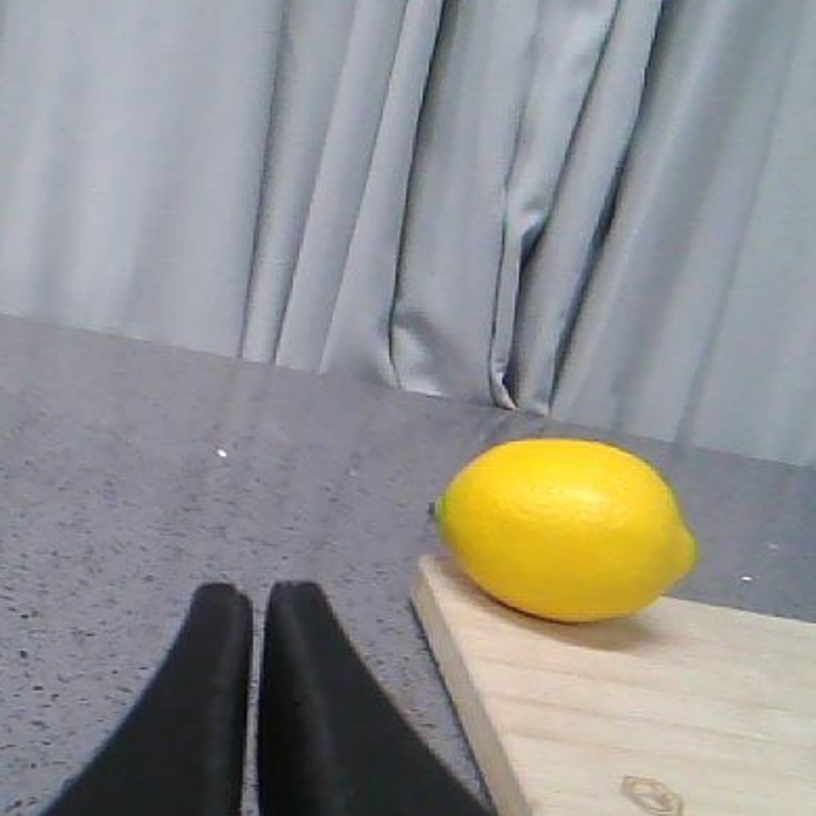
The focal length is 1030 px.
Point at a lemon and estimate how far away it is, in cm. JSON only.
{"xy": [568, 530], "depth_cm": 35.8}
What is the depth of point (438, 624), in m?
0.38
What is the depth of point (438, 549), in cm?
48.0
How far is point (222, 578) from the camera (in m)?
0.41
